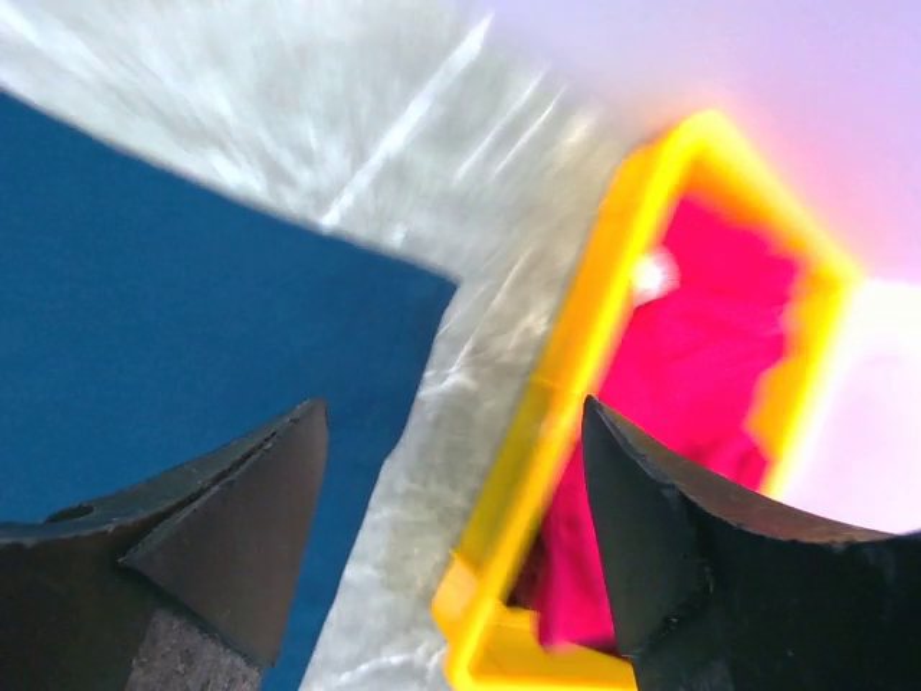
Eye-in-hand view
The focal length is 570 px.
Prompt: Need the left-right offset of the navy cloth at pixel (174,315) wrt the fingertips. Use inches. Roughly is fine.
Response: 5 inches left

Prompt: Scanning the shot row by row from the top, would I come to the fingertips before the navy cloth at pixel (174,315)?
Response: no

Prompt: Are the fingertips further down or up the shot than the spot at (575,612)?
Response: up

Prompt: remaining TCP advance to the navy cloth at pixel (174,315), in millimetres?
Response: 100 millimetres

